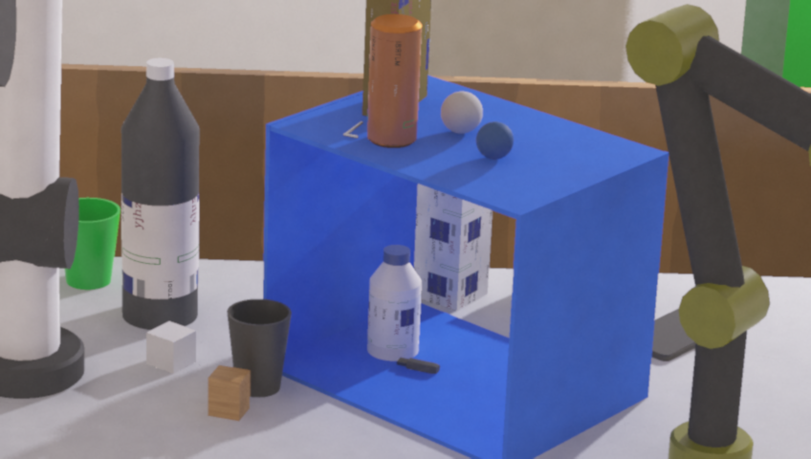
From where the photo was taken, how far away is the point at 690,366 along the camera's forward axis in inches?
113.29

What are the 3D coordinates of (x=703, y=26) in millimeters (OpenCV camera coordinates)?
(297, -203, 2520)

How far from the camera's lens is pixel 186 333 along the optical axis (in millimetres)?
2816

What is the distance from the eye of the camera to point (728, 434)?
8.592 feet

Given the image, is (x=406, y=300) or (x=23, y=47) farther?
(x=406, y=300)

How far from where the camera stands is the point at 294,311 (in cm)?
284.1

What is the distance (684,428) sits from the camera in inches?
104.61

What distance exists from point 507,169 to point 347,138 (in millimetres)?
184

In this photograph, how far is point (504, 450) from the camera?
2.62 metres

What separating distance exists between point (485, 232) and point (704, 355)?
47.9 centimetres

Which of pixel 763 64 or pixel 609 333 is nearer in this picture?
pixel 609 333

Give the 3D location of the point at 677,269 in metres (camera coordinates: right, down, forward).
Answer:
(0.376, 0.055, 3.499)

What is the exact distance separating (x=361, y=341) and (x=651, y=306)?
13.79 inches

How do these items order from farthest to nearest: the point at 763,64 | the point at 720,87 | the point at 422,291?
the point at 763,64 → the point at 422,291 → the point at 720,87

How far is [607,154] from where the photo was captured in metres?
2.68

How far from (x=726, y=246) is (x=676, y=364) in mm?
358

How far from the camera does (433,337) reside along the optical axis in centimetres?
291.1
